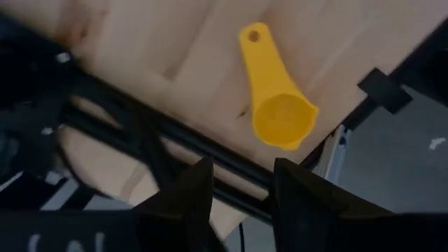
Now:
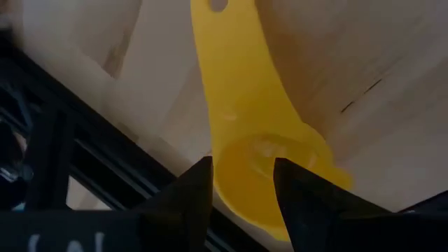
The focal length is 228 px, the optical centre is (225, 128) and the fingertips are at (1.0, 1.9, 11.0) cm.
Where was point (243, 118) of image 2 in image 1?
[269, 89]
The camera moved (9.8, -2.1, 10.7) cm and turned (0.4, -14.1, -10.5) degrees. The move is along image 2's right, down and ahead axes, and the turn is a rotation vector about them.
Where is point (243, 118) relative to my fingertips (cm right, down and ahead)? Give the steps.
In image 1: (269, 89)
Lens distortion: small
Corrected for the turn = (269, 89) rotated by (-0.4, 14.1, 10.5) degrees = (338, 102)
Shift in x = 338 - 243 = 95 px
Pixels from centre = 338 - 225 = 113 px
Depth = (focal length * move right - pixels from centre * move ahead) / shift = (228 * 9.8 - 113 * 10.7) / 95 = (2234.4 - 1209.1) / 95 = 1025.3 / 95 = 10.8 cm
Right of the camera = (x - centre x) * depth / focal length = (243 - 225) * 10.8 / 228 = 0.9 cm
Down from the camera = (y - centre y) * depth / focal length = (118 - 128) * 10.8 / 228 = -0.5 cm
Offset = (right, down, depth) - fingertips = (0.9, -0.5, 10.8) - (1.0, 1.9, 11.0) = (-0.1, -2.4, -0.2) cm
If I closed now, would that point be between the fingertips? no
